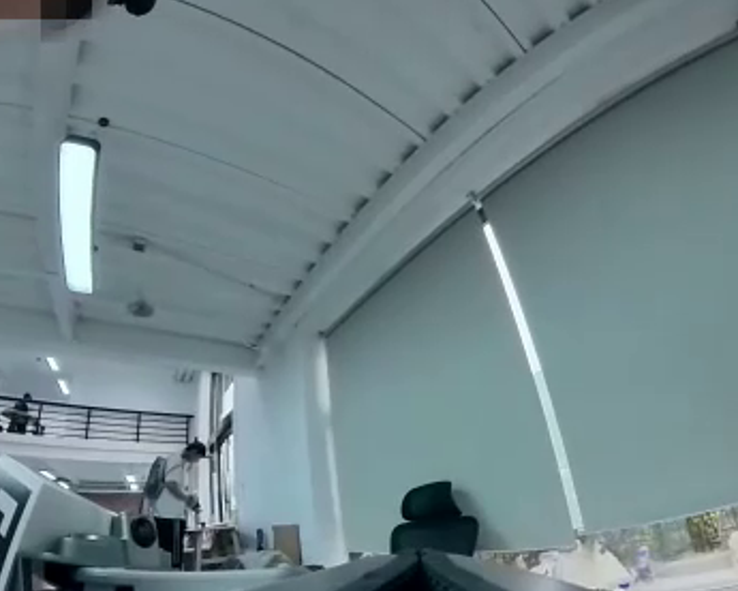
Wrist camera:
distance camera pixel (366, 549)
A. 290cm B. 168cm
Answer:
B
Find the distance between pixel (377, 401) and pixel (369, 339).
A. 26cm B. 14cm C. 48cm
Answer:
C
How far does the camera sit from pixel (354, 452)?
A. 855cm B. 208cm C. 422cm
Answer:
B
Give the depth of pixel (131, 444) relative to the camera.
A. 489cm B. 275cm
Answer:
A
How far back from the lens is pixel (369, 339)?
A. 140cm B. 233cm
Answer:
B
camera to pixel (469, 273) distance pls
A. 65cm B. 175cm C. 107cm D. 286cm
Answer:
B
